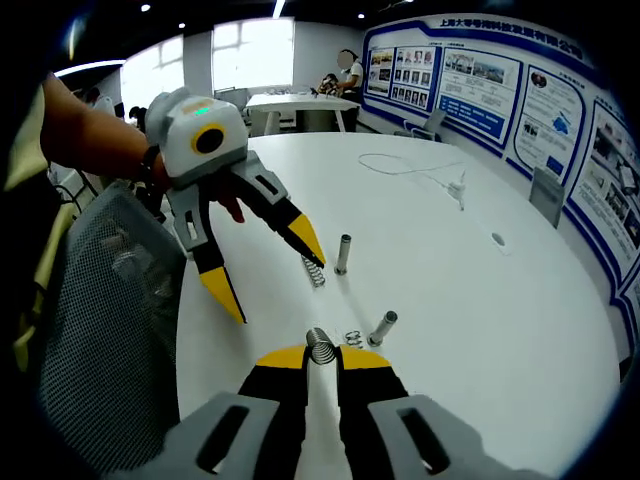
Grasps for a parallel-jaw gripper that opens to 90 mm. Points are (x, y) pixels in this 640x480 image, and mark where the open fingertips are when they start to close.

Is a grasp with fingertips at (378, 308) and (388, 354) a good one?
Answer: Yes

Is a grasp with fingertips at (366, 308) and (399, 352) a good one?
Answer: Yes

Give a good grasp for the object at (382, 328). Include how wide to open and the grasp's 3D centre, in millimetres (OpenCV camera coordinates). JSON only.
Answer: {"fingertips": [[379, 316], [385, 345]], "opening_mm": 32, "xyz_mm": [56, 81, 188]}

